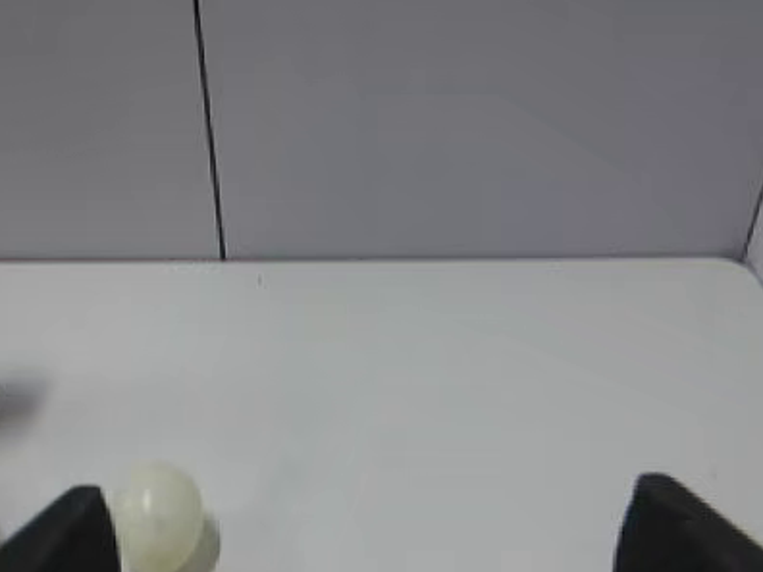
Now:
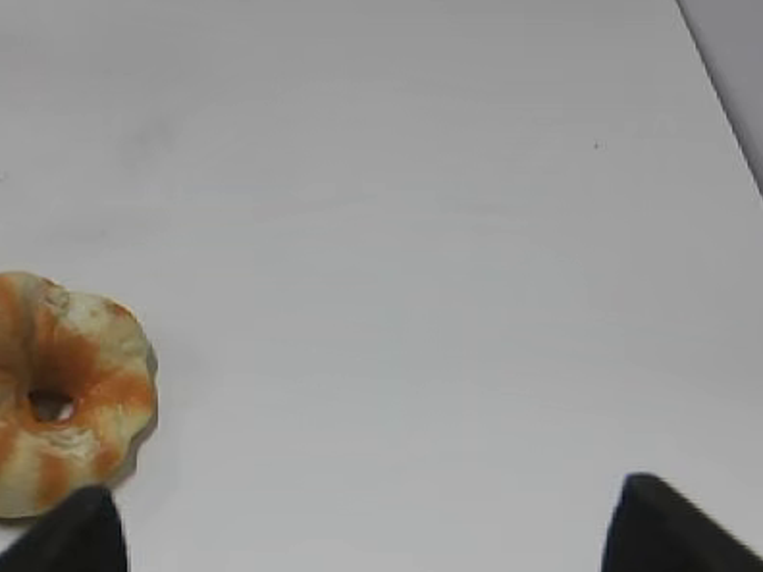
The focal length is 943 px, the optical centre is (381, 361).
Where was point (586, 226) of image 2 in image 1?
hidden
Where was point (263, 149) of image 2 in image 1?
[390, 497]
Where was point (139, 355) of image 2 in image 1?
out of view
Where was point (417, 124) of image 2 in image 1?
[539, 463]
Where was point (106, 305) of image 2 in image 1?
out of view
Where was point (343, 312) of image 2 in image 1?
out of view
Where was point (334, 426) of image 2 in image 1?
out of view
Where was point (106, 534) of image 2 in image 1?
on the gripper
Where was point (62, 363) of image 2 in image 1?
out of view
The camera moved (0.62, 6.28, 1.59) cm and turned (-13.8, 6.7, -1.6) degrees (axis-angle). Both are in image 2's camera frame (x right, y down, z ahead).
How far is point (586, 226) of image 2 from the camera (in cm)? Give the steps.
In image 1: hidden, so can't triangulate
Estimated depth ≈ 50.0 cm
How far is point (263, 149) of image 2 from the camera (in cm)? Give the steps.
In image 1: (390, 497)
Lens distortion: small
Corrected for the turn = (390, 497) rotated by (13.8, -6.7, 1.6) degrees = (278, 267)
Disparity in y = 267 - 149 = 118 px
Pixels from centre = 267 - 361 = -94 px
Depth = (focal length · move down - pixels from centre · move ahead) / disparity = (943 · 6.28 - (-94) · 1.59) / 118 = (5922.04 - (-149.46)) / 118 = 6071.5 / 118 = 51.5 cm
